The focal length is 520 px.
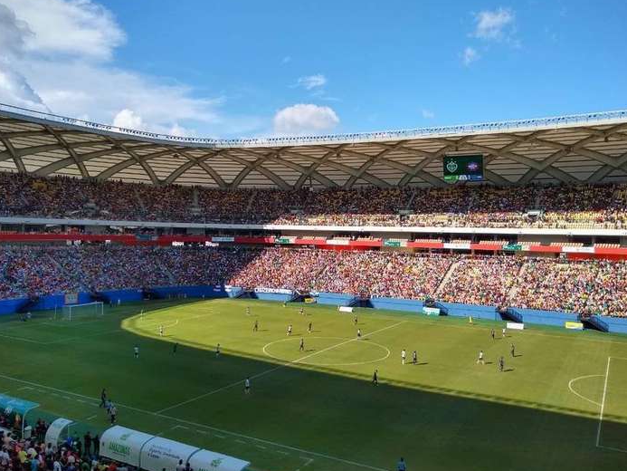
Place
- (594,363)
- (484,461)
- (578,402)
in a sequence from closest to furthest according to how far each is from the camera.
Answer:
(484,461), (578,402), (594,363)

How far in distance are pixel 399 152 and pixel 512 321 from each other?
954 inches

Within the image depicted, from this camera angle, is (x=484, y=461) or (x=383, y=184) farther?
(x=383, y=184)

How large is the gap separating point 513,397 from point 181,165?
59756mm

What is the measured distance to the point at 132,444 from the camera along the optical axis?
1902 cm

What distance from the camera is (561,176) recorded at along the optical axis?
208 feet

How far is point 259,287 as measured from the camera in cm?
6996

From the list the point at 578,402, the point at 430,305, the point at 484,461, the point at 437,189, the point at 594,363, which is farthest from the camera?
the point at 437,189

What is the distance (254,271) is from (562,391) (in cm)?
4880

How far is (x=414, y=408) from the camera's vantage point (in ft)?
90.7

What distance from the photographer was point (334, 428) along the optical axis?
24.9 m

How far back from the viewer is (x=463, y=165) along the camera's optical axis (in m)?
58.0

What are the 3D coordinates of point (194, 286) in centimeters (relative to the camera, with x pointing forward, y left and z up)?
(7083, 1616, -692)

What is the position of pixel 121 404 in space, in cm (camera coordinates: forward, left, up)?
(2794, 1024, -901)

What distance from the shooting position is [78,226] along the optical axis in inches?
2699

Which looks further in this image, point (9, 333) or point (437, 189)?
point (437, 189)

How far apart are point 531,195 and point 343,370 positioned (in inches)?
1619

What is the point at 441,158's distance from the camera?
6474cm

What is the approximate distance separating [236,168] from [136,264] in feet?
68.5

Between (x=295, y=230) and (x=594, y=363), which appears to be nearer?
(x=594, y=363)

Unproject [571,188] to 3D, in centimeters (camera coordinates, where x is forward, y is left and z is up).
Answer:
(6261, -3096, 559)

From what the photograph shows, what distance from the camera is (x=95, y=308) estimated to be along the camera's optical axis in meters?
56.5

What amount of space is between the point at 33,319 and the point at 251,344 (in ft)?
78.5
